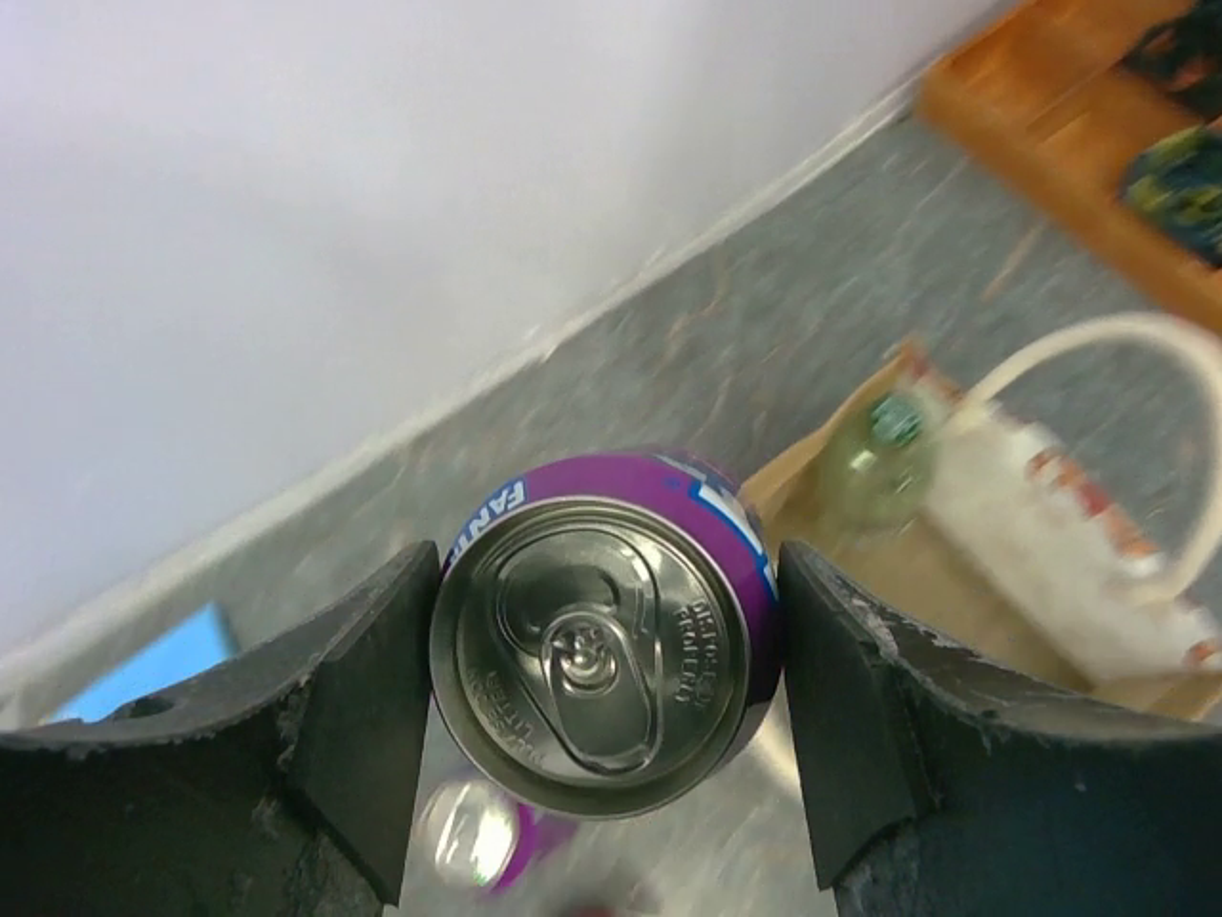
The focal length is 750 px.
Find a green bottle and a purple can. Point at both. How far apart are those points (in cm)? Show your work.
Green bottle: pixel (875, 463), depth ≈ 38.8 cm
Purple can: pixel (604, 654), depth ≈ 11.8 cm
Difference across the image ≈ 13.8 cm
Depth difference = 38.8 - 11.8 = 27.0 cm
Straight-line distance = sqrt(difference across the image^2 + depth difference^2) = sqrt(13.8^2 + 27.0^2) = 30.3 cm
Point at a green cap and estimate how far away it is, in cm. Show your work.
Location: (892, 415)
Opposite edges: (869, 420), (921, 420)
Apparent size = 921 - 869 = 52 px
True size ≈ 2.5 cm
Depth = focal length * true size / apparent size = 750 * 2.5 / 52 = 36.1 cm
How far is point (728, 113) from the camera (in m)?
0.518
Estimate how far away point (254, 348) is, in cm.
46.4
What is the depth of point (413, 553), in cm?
13.4
